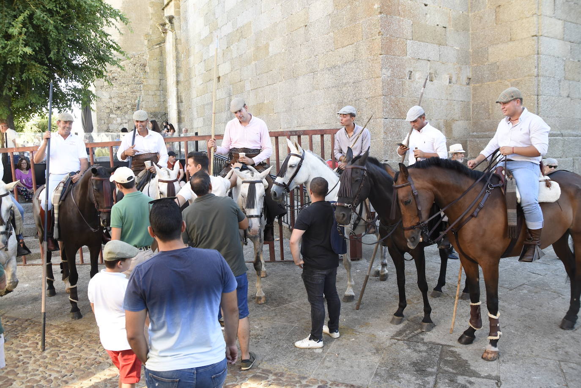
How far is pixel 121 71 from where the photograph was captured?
21266 mm

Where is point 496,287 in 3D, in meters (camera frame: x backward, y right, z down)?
(-4.07, 1.94, 0.88)

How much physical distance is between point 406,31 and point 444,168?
526cm

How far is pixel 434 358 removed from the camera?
403 cm

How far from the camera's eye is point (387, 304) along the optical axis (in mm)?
5457

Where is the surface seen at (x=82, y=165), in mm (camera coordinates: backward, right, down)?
(-6086, -2931, -399)

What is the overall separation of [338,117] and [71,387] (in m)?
7.22

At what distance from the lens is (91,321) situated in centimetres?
523

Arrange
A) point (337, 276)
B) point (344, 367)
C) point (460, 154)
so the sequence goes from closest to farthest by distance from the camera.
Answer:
point (344, 367) < point (337, 276) < point (460, 154)

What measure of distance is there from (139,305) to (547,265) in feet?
21.8

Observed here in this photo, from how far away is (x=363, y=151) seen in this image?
6.59m

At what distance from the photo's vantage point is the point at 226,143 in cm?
631

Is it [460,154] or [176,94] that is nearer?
[460,154]

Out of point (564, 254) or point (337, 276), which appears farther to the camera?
point (337, 276)

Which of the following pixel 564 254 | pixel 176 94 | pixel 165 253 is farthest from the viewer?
pixel 176 94

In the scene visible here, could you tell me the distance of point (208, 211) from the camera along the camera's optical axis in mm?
3709

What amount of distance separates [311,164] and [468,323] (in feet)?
8.52

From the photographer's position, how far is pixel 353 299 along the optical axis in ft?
18.5

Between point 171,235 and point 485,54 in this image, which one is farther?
point 485,54

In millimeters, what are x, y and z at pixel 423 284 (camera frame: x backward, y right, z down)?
(-4727, 1449, 994)

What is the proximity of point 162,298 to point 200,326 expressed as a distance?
9.9 inches

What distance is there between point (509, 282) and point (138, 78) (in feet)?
65.9

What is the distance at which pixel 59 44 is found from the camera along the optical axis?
1302cm
